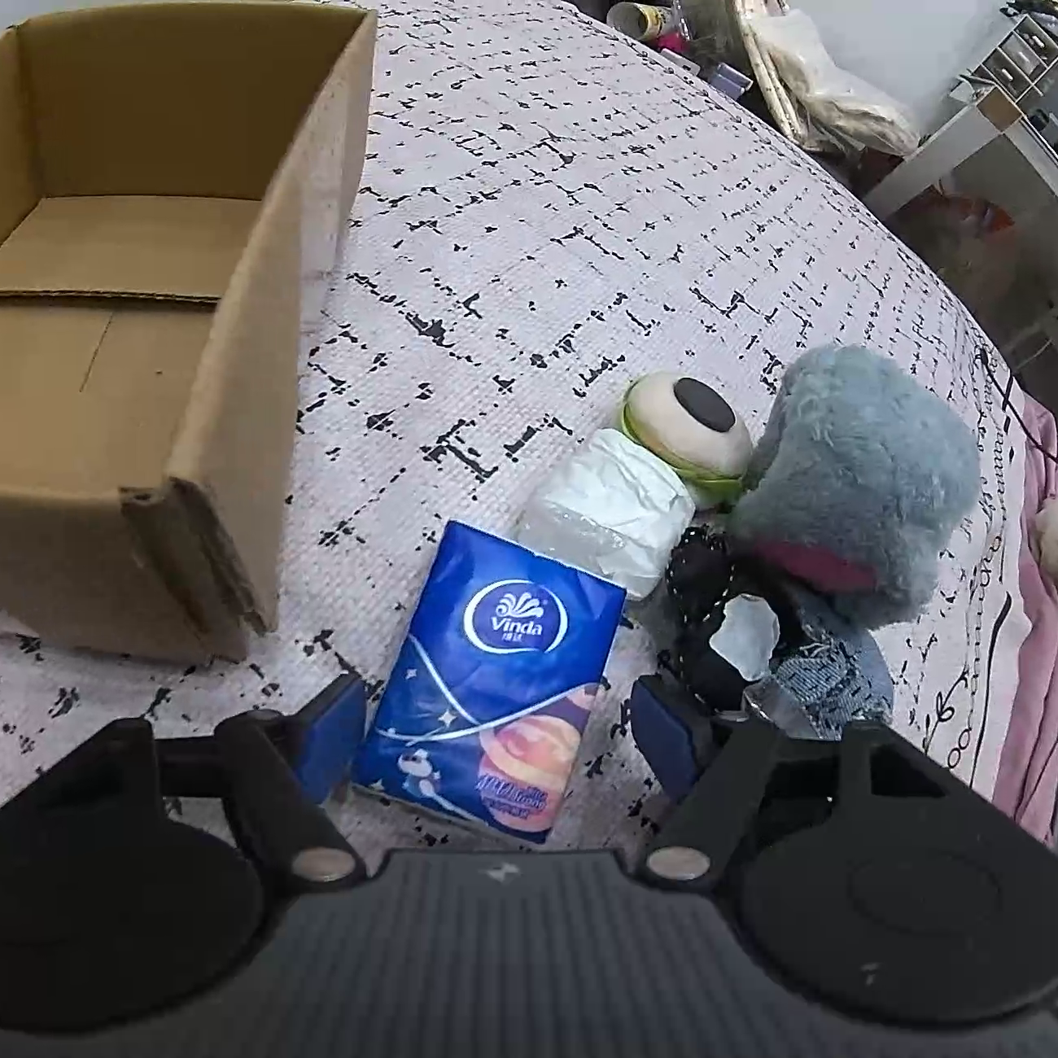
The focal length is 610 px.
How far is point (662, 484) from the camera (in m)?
0.168
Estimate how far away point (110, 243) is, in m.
0.179
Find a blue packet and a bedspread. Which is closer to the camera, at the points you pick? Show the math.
Blue packet: pixel (491, 688), depth ≈ 13.7 cm
Bedspread: pixel (569, 222), depth ≈ 26.1 cm
Comparison: 13.7 < 26.1
Closer: blue packet
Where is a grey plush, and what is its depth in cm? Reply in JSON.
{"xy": [863, 468], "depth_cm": 13.7}
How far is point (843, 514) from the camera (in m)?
0.141
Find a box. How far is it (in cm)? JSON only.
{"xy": [102, 225], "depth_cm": 18.1}
